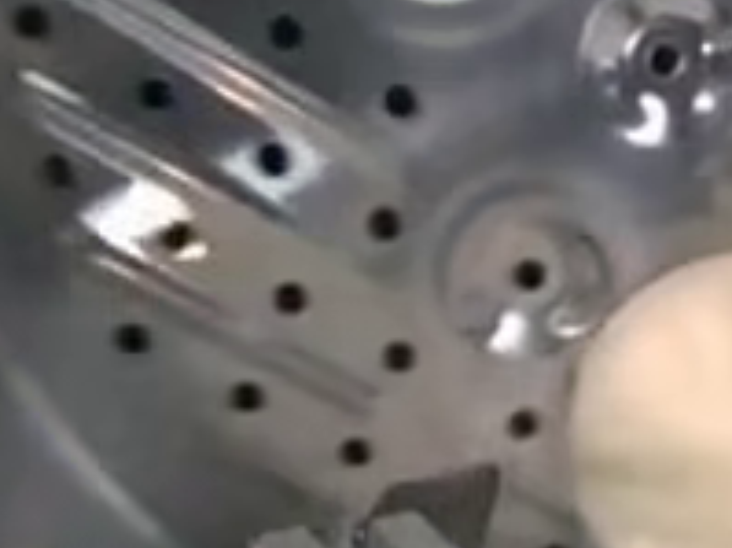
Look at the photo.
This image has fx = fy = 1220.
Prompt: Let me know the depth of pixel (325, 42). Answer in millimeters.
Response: 234 millimetres.

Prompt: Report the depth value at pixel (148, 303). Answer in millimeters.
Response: 252 millimetres.

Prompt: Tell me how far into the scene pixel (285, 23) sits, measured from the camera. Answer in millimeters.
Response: 235 millimetres.

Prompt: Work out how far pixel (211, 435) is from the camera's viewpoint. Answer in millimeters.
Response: 256 millimetres.

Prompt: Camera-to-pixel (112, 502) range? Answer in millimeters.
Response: 250 millimetres.

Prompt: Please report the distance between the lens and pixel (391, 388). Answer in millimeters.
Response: 252 millimetres.

